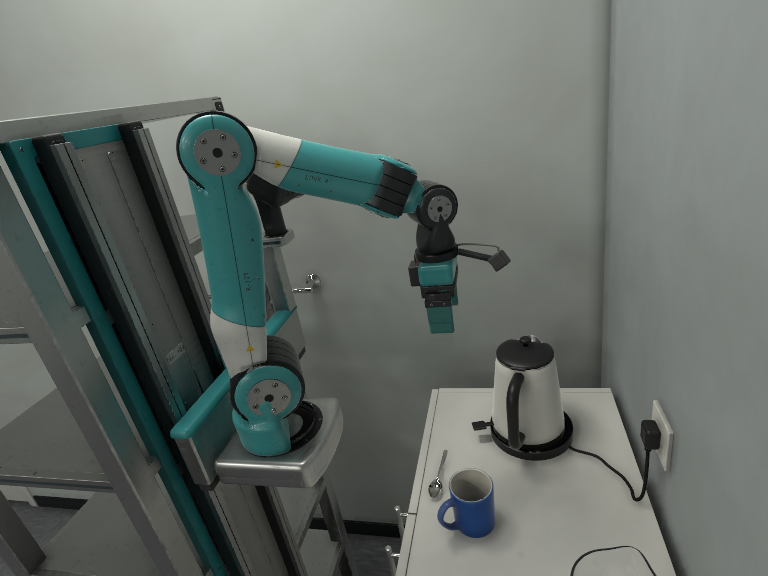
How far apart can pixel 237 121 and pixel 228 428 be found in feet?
1.627

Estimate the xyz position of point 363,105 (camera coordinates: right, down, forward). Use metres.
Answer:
(-0.051, -0.457, 1.146)

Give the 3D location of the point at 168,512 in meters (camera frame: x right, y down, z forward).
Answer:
(-0.338, 0.352, 0.719)

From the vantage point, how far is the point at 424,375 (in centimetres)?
146.1

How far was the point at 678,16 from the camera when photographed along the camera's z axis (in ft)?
2.006

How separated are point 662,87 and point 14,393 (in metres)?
2.494

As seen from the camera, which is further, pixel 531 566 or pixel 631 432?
pixel 631 432

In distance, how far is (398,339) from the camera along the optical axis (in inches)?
56.05

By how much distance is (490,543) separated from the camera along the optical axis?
0.826 m

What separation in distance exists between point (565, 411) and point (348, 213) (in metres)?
0.756

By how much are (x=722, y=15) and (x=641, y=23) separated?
31.8cm

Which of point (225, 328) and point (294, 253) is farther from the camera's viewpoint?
point (294, 253)

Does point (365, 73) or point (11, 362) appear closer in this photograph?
point (365, 73)

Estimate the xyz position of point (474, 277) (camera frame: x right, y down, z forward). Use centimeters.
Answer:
(25.3, -2.9, 128.0)

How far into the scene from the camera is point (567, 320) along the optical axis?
1.275 m

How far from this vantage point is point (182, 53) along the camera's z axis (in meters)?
1.188

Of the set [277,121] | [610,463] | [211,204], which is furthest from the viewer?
[277,121]

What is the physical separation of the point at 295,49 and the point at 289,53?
0.061ft

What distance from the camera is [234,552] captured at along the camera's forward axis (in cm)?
81.9

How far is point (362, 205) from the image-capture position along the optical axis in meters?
0.661

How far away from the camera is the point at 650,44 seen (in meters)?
0.728

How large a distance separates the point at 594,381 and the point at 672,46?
953 mm

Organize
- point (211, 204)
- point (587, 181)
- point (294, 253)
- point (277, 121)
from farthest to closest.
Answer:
point (294, 253) > point (277, 121) > point (587, 181) > point (211, 204)
